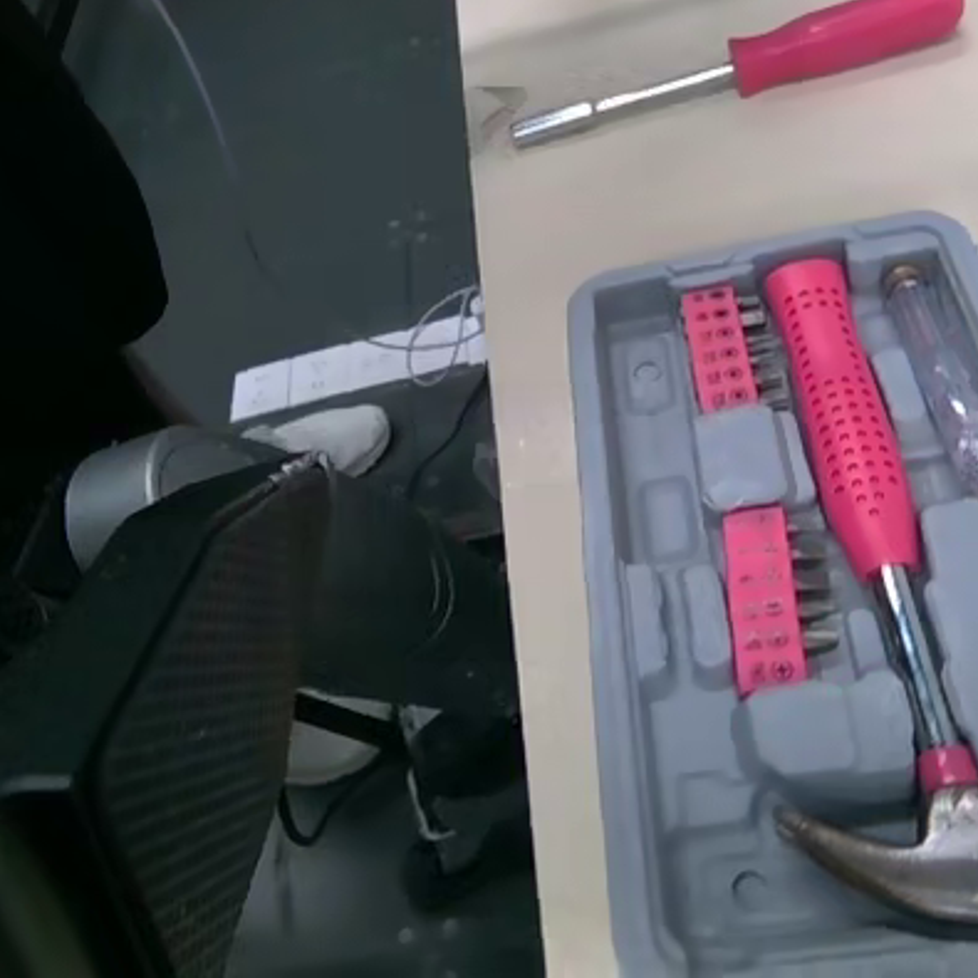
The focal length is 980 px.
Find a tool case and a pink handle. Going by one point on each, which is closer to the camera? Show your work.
Tool case: pixel (709, 897), depth ≈ 20.9 cm
Pink handle: pixel (902, 18), depth ≈ 36.1 cm
Comparison: 20.9 < 36.1
Closer: tool case
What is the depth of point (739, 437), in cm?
26.5
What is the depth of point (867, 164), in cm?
34.2
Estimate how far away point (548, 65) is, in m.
0.42
